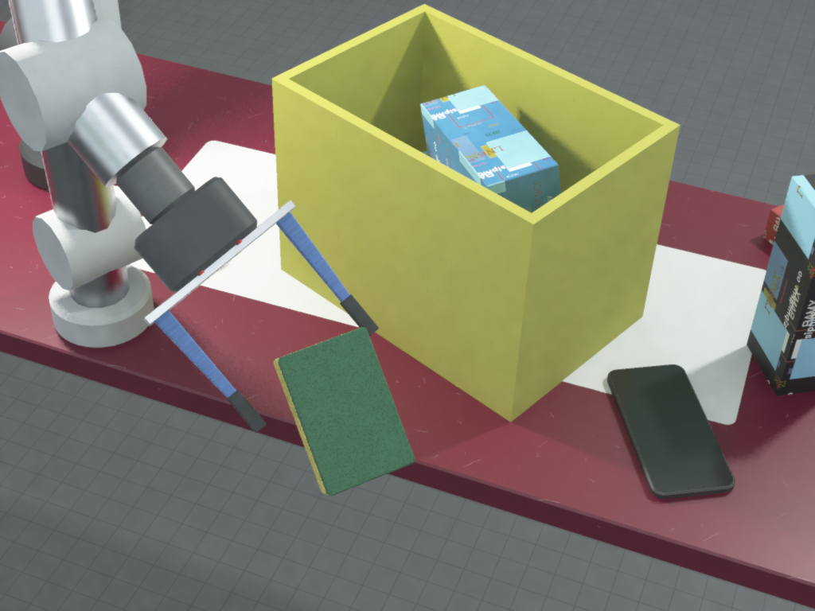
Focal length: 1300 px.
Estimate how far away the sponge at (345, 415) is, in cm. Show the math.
Actual span ≈ 10.3 cm
Edges: (318, 342), (369, 480)
Apparent span = √((369 - 318)² + (480 - 342)²) = 147 px
Distance from the camera = focal length × actual span / apparent span = 1300 × 10.3 / 147 = 91.1 cm
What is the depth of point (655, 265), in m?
1.322
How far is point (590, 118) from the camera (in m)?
1.173
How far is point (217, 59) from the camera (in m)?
3.135
